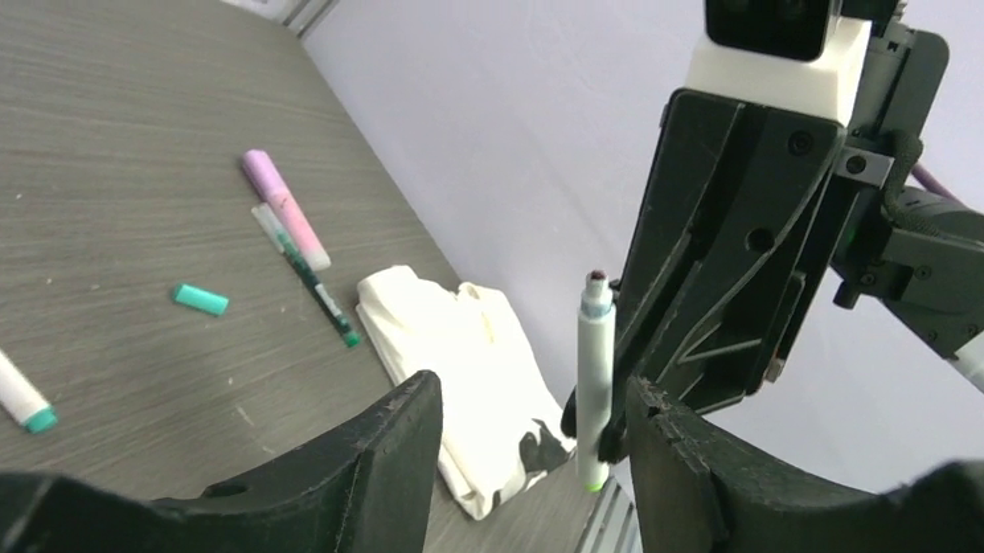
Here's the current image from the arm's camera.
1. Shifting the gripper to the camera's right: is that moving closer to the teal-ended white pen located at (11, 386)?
No
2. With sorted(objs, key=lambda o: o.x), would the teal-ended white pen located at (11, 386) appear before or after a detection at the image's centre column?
Before
